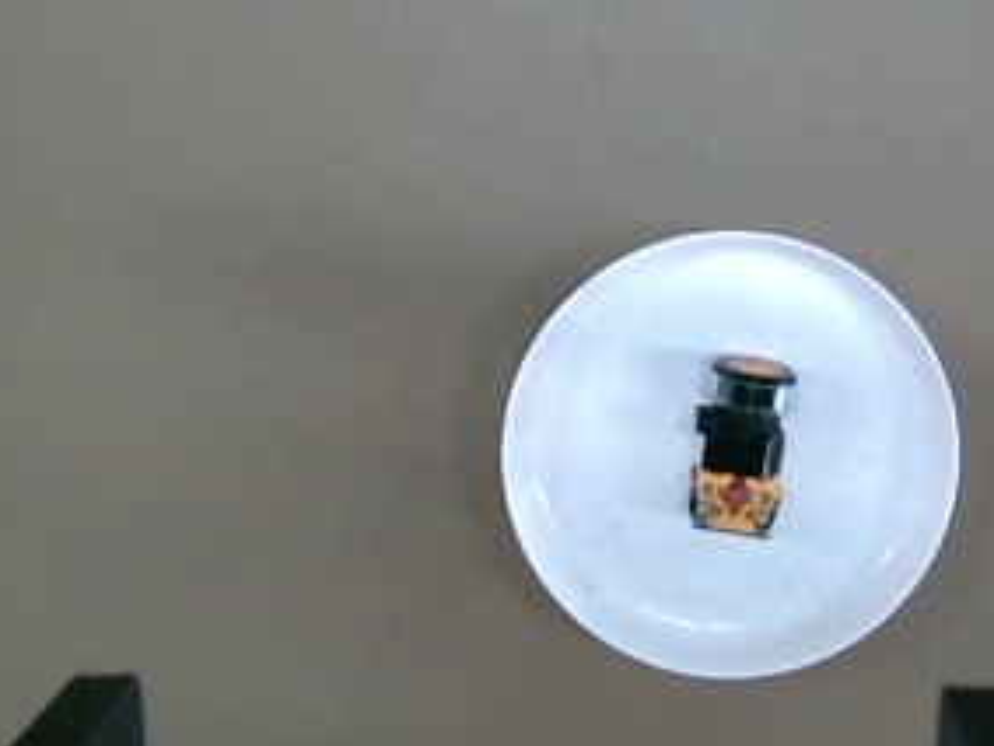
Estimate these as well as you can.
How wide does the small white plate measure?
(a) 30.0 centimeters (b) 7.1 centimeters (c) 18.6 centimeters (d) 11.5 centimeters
c
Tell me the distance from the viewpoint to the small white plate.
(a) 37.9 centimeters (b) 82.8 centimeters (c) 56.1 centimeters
c
